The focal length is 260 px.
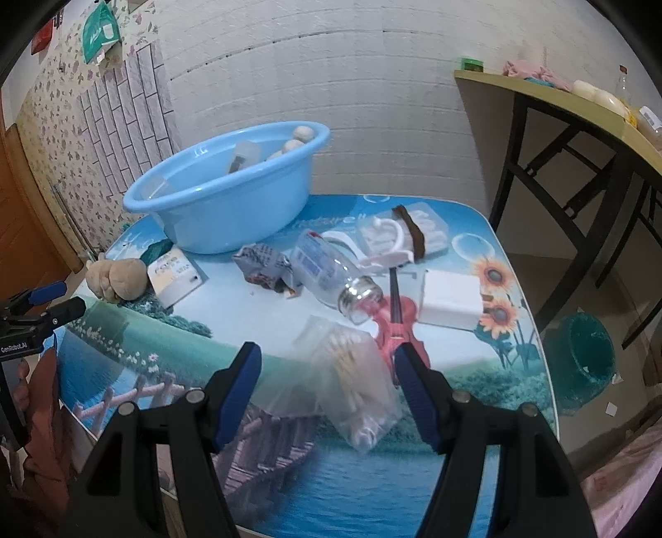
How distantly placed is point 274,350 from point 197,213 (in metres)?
0.130

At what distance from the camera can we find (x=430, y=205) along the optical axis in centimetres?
29.5

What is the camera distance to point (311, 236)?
198 mm

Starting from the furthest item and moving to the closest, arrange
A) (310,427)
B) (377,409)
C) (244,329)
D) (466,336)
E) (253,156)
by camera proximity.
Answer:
(253,156), (244,329), (466,336), (310,427), (377,409)

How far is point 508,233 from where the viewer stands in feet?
2.623

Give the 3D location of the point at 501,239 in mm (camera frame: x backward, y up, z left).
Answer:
(-828, 158, -686)

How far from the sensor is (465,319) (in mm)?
159

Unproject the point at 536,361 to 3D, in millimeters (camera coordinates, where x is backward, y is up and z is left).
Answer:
(-137, -62, -157)

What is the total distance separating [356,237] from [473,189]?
2.283 feet

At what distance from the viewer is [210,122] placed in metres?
0.655

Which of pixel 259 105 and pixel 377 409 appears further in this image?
pixel 259 105

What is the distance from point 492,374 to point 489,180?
30.97 inches

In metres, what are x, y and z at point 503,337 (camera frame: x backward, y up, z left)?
(-0.157, -0.045, -0.134)

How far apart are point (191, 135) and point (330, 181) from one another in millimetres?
527

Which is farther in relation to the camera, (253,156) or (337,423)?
(253,156)

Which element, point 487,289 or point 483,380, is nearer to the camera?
point 483,380

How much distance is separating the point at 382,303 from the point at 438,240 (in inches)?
3.09

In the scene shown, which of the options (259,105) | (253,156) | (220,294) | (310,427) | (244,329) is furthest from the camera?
(259,105)

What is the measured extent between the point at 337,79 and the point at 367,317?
680mm

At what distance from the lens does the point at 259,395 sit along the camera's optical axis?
148 mm

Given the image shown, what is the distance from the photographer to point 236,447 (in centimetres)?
12.3

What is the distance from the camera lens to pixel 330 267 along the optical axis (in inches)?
7.08

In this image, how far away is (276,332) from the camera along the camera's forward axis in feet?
0.600
